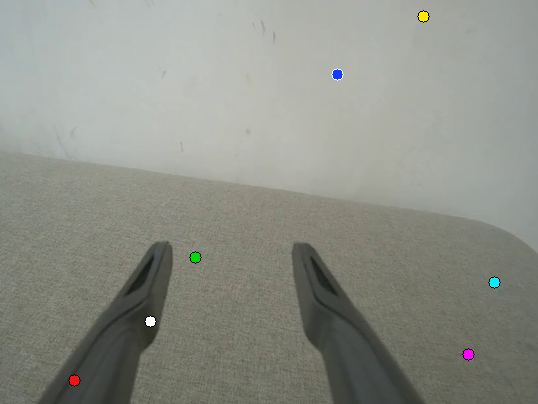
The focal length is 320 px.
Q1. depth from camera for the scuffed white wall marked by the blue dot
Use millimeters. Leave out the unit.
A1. 511

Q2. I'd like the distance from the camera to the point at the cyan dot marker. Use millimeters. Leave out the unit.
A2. 363

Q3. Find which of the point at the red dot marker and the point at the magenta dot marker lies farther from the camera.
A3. point at the magenta dot marker

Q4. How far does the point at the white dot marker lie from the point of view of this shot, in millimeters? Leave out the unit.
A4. 83

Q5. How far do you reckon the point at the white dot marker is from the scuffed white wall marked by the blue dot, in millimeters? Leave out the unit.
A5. 503

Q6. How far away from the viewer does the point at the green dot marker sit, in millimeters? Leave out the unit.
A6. 313

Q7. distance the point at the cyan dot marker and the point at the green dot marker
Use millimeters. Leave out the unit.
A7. 319

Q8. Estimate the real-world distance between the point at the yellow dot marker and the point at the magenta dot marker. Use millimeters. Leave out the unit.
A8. 428

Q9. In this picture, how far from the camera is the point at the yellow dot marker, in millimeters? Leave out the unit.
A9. 464

